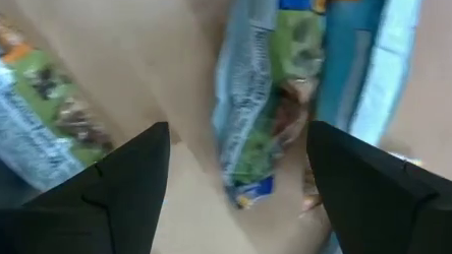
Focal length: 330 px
Along the approach direction, how far must the gripper still advance to reach the green-and-blue bar at pixel (283, 54)? Give it in centimetres. 1.6 cm.
Give the two-axis move, ignoring depth, that centers the gripper on the green-and-blue bar at pixel (283, 54). Give it in centimetres. Right by 1.3 cm, up by 2.4 cm.
How far in the gripper's pointing direction does the blue bar at pixel (370, 13) lie beyond the fingertips? Give it in centimetres. 1.4 cm.
In the gripper's camera frame: up or down to point at the blue bar at pixel (370, 13)? Up.
With respect to the gripper, is the blue bar at pixel (370, 13) located on the left or on the right? Right.
